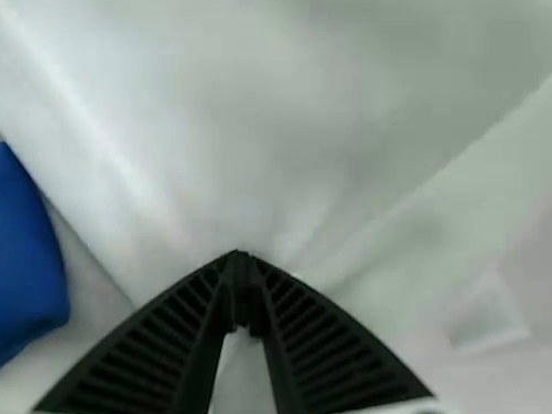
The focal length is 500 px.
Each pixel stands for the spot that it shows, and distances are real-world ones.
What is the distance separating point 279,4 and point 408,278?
2.72 inches

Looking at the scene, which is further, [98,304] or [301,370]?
[98,304]

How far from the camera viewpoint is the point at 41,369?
136 millimetres

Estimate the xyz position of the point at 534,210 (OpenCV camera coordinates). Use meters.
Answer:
(0.058, 0.001, 0.114)

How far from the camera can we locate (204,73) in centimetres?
10.3

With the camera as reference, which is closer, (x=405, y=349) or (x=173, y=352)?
(x=173, y=352)

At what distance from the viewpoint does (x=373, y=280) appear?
123 mm

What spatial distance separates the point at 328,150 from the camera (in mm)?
110

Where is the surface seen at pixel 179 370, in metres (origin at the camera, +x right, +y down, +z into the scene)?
(-0.017, 0.028, 0.088)

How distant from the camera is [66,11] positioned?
102mm

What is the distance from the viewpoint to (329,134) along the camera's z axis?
0.109 m

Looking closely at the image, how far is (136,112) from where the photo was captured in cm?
10.9

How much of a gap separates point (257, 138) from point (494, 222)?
58mm

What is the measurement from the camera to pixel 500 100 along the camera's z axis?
0.107 m

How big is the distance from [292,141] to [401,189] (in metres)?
0.028

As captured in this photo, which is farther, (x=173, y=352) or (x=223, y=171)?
(x=223, y=171)

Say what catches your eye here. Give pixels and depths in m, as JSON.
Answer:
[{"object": "white shirt", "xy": [308, 74], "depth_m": 0.105}]

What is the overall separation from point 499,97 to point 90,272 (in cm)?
10.4
